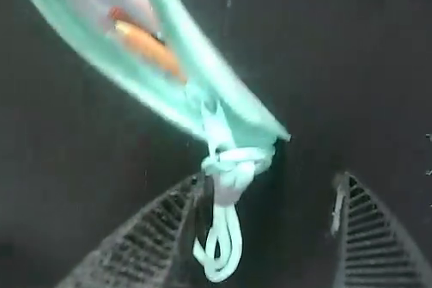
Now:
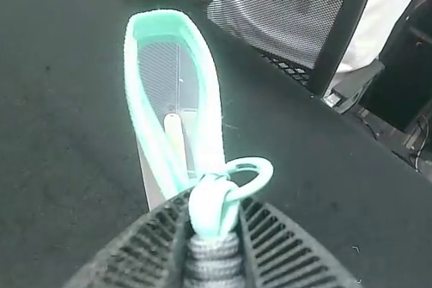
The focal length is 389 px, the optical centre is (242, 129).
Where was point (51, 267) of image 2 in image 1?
[103, 177]
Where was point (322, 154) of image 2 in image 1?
[395, 31]
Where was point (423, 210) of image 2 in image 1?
out of view
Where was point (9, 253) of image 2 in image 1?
[59, 164]
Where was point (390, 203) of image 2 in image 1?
out of view
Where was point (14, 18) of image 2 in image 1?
out of view
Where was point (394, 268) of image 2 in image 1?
out of view
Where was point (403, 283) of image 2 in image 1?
out of view
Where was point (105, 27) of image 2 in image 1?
out of view
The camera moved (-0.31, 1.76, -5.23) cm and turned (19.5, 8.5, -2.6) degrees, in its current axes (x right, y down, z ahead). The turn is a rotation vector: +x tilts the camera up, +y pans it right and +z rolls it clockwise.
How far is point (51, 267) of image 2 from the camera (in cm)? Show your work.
In image 1: (103, 177)
Lens distortion: small
With the camera's turn undone = (103, 177) rotated by (-19.5, -8.5, 2.6) degrees = (7, 323)
Disparity in y = 323 − 267 = 56 px
Pixels from centre = 323 − 129 = 194 px
Depth = (focal length × move down − pixels from centre × move ahead) ÷ disparity = (389 × 1.76 − 194 × (-5.23)) ÷ 56 = (684.64 − (-1014.62)) ÷ 56 = 1699.26 ÷ 56 = 30.3 cm
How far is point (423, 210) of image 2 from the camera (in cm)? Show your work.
In image 1: out of view, so can't triangulate
Depth by eye ≈ 44.7 cm
